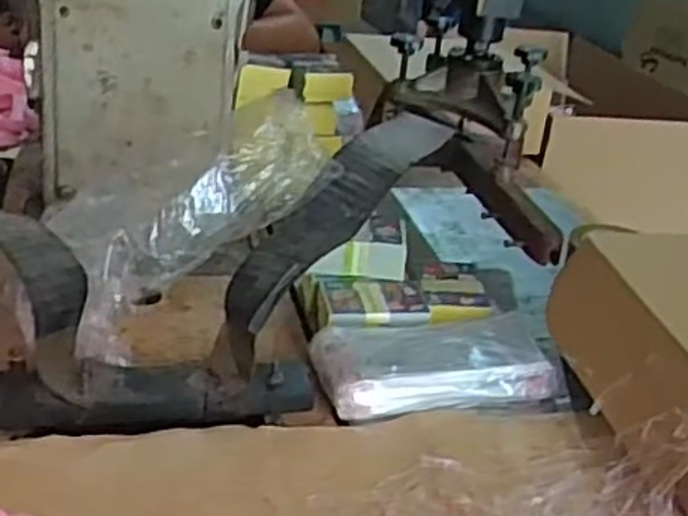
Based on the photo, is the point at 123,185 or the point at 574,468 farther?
the point at 123,185

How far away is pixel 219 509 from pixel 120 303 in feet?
0.869

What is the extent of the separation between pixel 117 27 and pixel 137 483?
16.36 inches

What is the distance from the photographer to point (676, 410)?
23.86 inches

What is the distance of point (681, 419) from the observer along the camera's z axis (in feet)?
1.949

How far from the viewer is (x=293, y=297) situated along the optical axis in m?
0.839

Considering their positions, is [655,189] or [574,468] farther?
[655,189]

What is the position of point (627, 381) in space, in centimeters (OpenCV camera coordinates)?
(22.0, 9.6, 67.4)

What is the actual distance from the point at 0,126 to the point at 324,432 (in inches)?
27.73

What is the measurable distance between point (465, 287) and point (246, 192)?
9.79 inches

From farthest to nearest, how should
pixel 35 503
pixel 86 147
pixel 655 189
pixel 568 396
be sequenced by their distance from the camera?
pixel 655 189 > pixel 86 147 > pixel 568 396 > pixel 35 503

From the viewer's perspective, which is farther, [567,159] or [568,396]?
[567,159]

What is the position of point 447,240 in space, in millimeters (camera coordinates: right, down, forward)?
(122, -20, 1027)

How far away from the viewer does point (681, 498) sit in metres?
0.612

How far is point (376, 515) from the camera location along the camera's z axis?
587 millimetres

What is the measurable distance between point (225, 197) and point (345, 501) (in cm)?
24.8

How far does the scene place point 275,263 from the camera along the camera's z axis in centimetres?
71.1

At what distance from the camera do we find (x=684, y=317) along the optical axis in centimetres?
76.9

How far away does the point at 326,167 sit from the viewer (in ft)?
2.433

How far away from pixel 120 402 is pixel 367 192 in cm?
26.9

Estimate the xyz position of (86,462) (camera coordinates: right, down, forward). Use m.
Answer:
(-0.175, 0.139, 0.605)

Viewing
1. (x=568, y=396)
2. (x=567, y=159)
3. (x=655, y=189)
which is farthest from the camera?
(x=567, y=159)

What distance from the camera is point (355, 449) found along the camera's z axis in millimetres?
654
